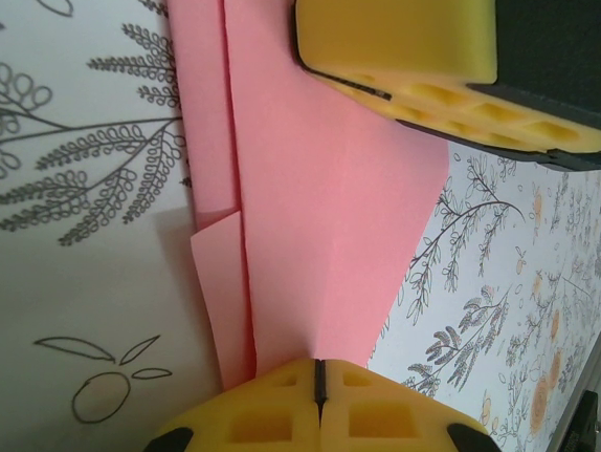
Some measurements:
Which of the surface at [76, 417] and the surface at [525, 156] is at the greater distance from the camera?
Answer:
The surface at [525, 156].
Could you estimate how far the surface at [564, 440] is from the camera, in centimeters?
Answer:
I'd estimate 33.4 cm.
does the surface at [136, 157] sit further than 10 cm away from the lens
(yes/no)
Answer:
no
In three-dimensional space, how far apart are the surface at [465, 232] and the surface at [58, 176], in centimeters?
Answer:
Close to 14.2 cm.
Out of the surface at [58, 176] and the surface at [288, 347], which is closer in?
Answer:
The surface at [58, 176] is nearer.
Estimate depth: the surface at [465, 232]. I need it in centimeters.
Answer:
It's about 15.9 cm away.
